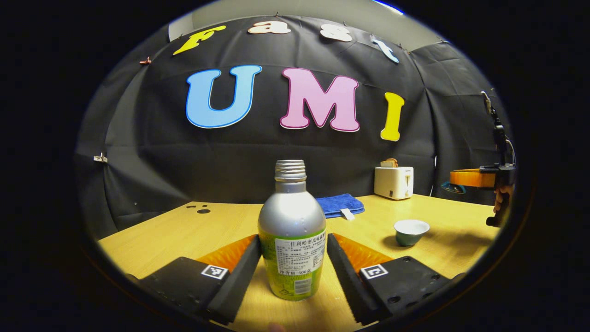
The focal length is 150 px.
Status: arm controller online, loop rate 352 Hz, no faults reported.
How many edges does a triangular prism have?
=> Nine edges
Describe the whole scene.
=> A gripper with black and orange fingers is positioned around a silver and green item on a light wooden surface. Behind it are a small bowl, a blue cloth and a white toaster. Large colourful letters hang on a black fabric backdrop.
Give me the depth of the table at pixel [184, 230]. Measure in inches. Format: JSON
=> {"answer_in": 10.7}
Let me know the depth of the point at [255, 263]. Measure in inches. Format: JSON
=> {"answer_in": 4.1}
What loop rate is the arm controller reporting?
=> 352 Hz
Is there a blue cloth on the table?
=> Yes, there is.
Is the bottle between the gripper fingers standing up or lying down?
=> The bottle is standing upright.
